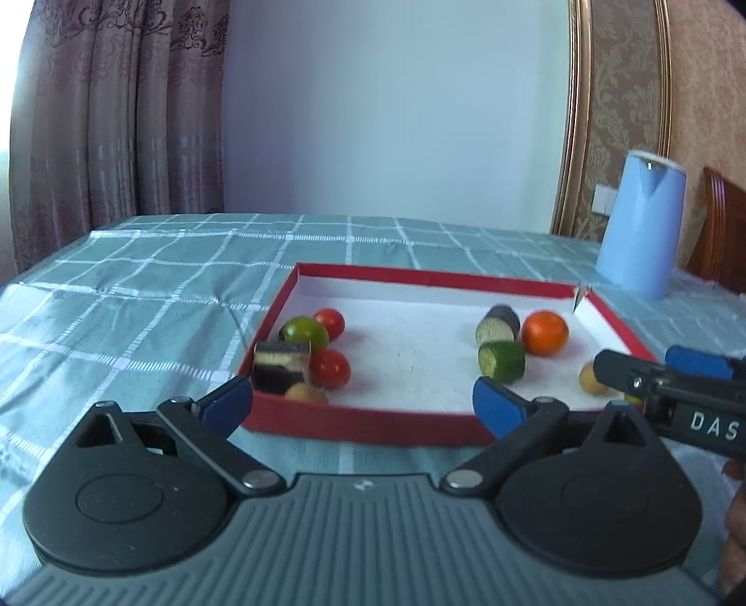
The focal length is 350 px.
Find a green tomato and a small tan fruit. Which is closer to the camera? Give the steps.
Green tomato: at (306, 332), depth ≈ 23.8 cm
Small tan fruit: at (306, 393), depth ≈ 18.9 cm
Comparison: 18.9 < 23.8
Closer: small tan fruit
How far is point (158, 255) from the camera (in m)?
0.42
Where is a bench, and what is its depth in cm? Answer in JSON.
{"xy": [140, 299], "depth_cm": 31.1}
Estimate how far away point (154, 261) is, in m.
0.40
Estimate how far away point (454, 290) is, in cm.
34.3
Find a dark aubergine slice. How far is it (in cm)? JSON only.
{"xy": [281, 366], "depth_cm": 20.5}
